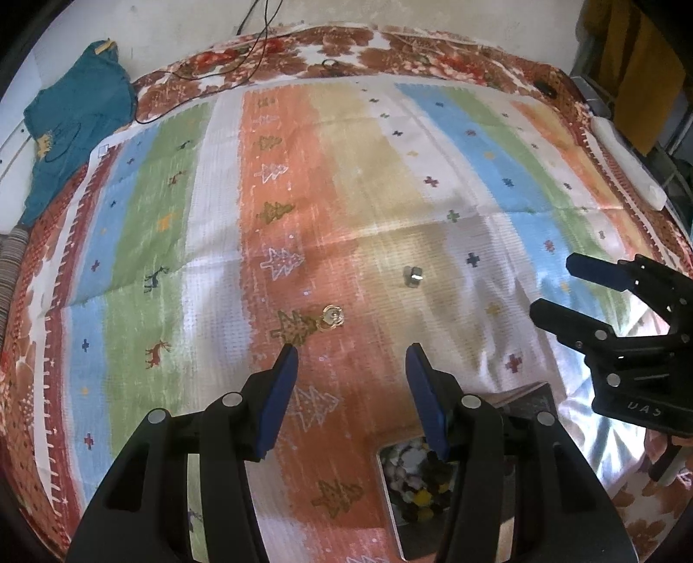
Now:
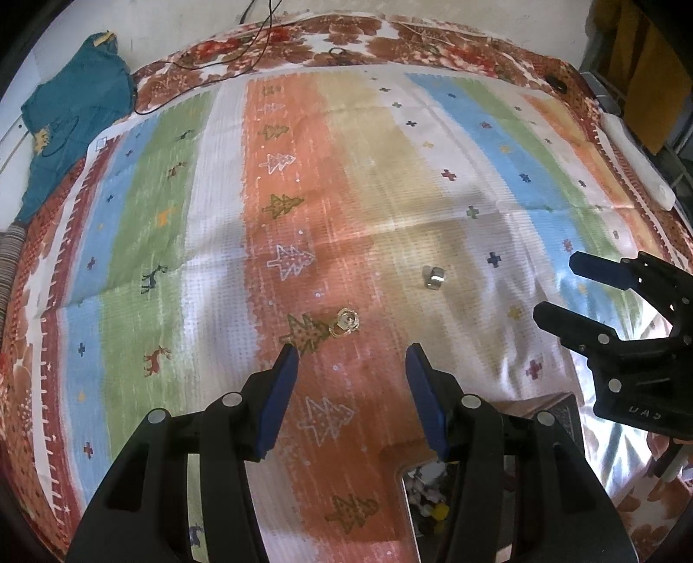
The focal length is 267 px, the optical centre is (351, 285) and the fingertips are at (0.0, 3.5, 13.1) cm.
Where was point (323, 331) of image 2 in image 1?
[310, 325]
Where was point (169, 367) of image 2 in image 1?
[169, 359]
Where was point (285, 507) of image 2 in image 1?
[274, 491]
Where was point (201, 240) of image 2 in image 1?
[201, 243]
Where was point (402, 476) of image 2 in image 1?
[380, 459]
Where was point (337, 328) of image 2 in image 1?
[323, 323]
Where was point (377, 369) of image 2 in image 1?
[360, 360]
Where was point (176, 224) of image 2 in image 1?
[177, 229]
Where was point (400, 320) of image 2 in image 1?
[382, 316]
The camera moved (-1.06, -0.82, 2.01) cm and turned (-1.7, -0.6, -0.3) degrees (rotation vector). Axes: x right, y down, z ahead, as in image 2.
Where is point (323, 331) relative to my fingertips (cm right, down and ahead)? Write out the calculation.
Match in image 1: (310, 325)
Lens distortion: small
Without the rotation = (310, 325) rotated by (1.7, 0.6, 0.3) degrees = (313, 317)
Disparity in y = 317 − 331 = -14 px
Pixels from centre = 317 − 285 = 32 px
Depth = (focal length × move down − pixels from centre × move ahead) / disparity = (267 × (-0.82) − 32 × 2.01) / (-14) = (-218.94 − 64.32) / (-14) = -283.26 / (-14) = 20.2 cm
Right of the camera = (x − centre x) × depth / focal length = (323 − 351) × 20.2 / 267 = -2.1 cm
Down from the camera = (y − centre y) × depth / focal length = (331 − 285) × 20.2 / 267 = 3.5 cm
Offset = (right, down, depth) − fingertips = (-2.1, 3.5, 20.2) − (0.0, 3.5, 13.1) = (-2.1, 0.0, 7.1) cm
If I closed now, would that point be between the fingertips? no
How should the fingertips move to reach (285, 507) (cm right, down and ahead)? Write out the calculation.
Match in image 1: (274, 491)
Lens distortion: too large to triangulate
Depth ≈ 14.4 cm
Right of the camera ≈ -4.9 cm
Down from the camera ≈ 16.7 cm
Offset = (right, down, depth) − fingertips = (-4.9, 16.7, 14.4) − (0.0, 3.5, 13.1) = (-4.9, 13.2, 1.3) cm
If I closed now, would that point be between the fingertips? no
